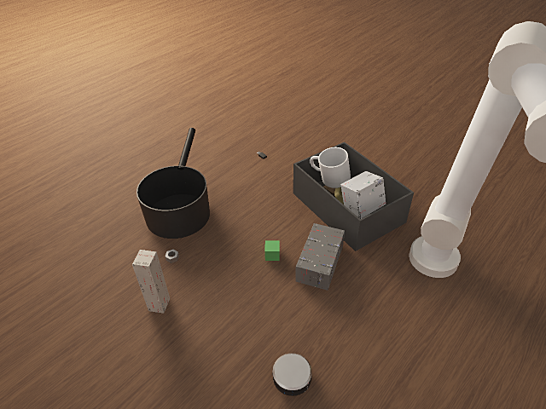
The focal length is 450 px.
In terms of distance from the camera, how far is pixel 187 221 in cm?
128.6

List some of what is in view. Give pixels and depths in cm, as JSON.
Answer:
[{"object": "block", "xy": [272, 250], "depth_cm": 122.6}, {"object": "can", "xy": [292, 374], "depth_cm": 97.2}, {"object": "box", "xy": [320, 256], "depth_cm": 117.6}, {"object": "mug", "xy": [334, 172], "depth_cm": 129.9}]

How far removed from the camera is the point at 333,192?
1405 mm

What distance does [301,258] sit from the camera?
1173 millimetres

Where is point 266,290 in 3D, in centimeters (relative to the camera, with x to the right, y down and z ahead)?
(-1.7, 22.4, 117.7)

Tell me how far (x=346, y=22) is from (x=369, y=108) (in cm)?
90.4

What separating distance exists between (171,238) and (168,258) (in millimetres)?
91

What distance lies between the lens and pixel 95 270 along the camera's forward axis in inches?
48.71

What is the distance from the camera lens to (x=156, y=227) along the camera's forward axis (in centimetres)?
129.8

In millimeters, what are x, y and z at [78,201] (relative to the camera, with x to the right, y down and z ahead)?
(-618, -9, 1445)

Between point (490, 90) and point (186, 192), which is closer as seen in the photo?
point (490, 90)

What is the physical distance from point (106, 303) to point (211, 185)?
1.675 ft

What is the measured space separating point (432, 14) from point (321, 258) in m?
2.006

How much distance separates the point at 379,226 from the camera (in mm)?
1266

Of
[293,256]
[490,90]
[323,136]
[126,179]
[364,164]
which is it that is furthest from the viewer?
[323,136]

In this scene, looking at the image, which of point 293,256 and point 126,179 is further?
point 126,179

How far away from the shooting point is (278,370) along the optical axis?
0.980 m

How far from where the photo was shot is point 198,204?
1.280 m
